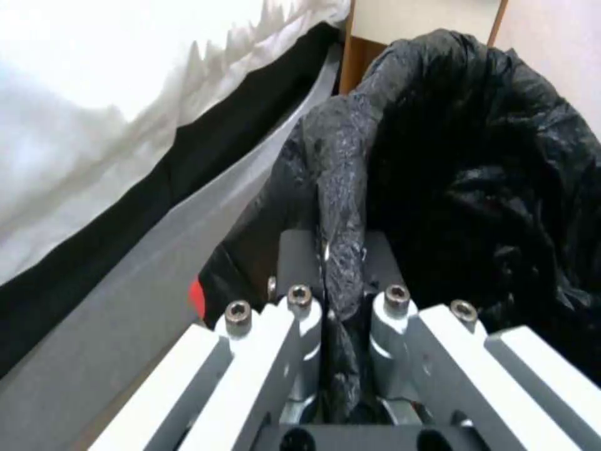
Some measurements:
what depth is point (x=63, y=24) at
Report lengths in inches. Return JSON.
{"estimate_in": 8.6}

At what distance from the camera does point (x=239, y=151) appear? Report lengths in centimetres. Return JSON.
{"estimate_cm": 58.1}

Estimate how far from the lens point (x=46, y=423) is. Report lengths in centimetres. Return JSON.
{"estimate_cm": 37.7}

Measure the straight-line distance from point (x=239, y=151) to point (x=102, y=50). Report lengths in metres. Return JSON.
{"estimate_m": 0.337}

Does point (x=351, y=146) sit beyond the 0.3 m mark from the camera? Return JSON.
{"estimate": false}

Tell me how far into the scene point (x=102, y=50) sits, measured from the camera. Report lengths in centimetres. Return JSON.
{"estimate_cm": 24.8}

